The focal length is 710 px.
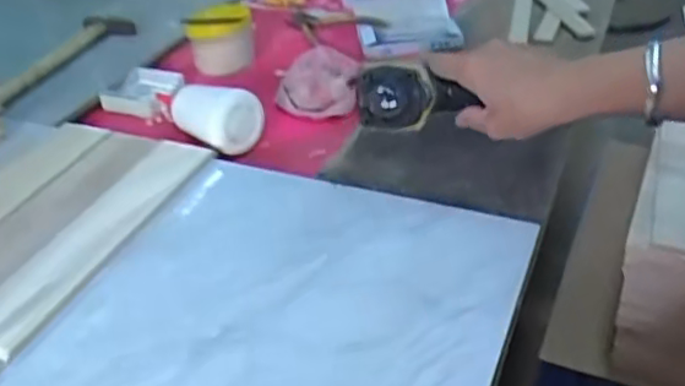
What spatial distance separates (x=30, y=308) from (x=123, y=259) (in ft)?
0.249

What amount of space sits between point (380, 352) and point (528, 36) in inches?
21.61

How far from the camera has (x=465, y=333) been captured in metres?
0.484

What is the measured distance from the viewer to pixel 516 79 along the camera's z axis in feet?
1.780

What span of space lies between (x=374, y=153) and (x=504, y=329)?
25.5 cm

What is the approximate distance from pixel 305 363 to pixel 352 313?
0.055m

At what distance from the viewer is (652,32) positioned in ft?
8.514

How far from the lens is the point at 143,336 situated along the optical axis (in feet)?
1.634

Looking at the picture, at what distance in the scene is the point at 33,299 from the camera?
1.727 ft

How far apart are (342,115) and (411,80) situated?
0.584ft

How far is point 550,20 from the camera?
91.4cm

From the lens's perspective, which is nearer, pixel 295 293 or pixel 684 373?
pixel 295 293

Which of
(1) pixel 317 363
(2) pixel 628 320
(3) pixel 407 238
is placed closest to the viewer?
(1) pixel 317 363

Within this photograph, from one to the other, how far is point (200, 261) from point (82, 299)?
3.56 inches

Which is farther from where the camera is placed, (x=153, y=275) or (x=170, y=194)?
(x=170, y=194)

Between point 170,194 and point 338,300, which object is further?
point 170,194

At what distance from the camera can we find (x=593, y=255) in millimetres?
925

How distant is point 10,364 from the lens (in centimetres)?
47.7

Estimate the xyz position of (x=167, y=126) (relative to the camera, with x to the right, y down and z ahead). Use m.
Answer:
(-0.202, -0.076, 0.810)

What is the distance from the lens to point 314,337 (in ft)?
1.600

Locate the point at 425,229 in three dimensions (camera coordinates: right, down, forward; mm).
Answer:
(68, 30, 582)

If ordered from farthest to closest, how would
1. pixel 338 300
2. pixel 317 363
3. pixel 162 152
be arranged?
pixel 162 152 → pixel 338 300 → pixel 317 363

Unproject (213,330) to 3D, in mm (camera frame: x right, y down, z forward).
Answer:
(-91, 97, 499)
